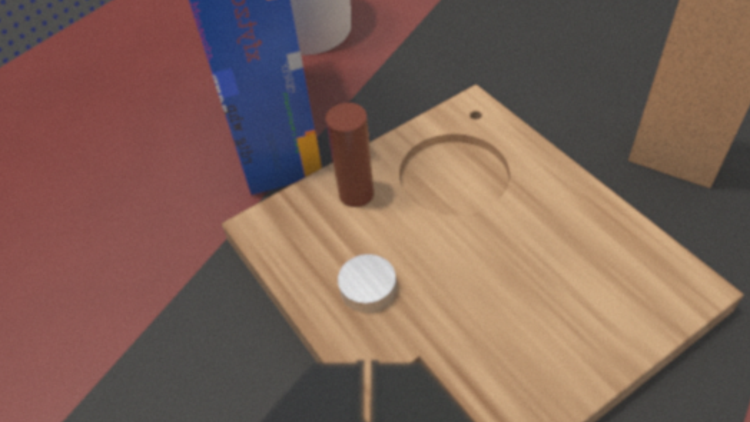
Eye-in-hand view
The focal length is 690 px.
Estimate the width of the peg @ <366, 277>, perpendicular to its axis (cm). 2.3 cm
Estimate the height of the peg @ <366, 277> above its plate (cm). 0.8 cm
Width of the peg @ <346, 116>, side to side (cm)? 1.7 cm
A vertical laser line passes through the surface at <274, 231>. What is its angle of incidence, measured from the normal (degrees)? 0 degrees
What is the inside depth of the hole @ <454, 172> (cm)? 0.6 cm
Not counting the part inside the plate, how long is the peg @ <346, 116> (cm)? 4.8 cm
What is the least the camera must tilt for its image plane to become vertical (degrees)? 50 degrees
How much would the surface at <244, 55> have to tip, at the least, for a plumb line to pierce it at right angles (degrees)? 90 degrees
